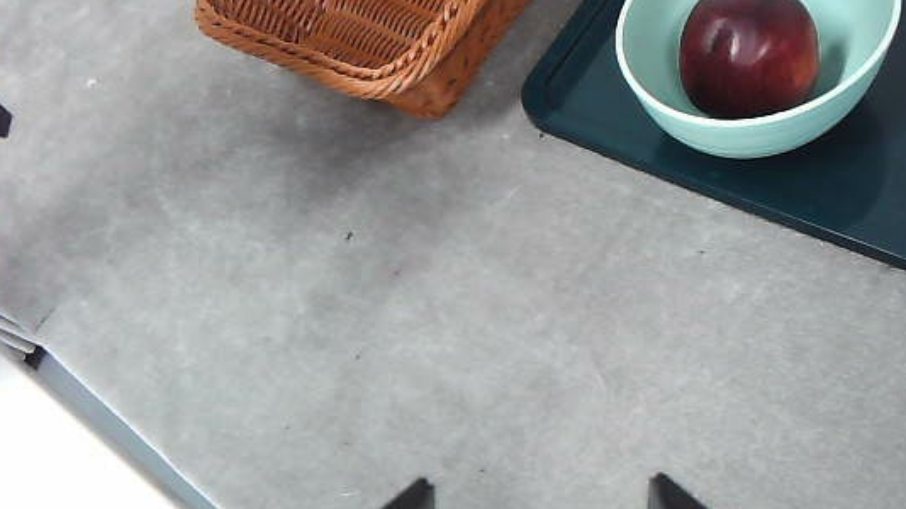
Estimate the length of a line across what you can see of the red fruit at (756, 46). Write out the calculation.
Physical span ≈ 5.8 cm
Edge pixels: (681, 53), (817, 42)
Span in pixels = √((817 − 681)² + (53 − 42)²) = 136 px
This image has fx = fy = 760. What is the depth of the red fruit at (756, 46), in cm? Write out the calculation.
Distance = focal length × physical span / span in pixels = 760 × 5.8 / 136 = 32.4 cm
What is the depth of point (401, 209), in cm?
42.9
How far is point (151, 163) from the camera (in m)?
0.512
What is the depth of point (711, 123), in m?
0.319
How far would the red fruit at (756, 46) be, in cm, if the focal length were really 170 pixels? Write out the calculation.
Distance = focal length × physical span / span in pixels = 170 × 5.8 / 136 = 7.2 cm
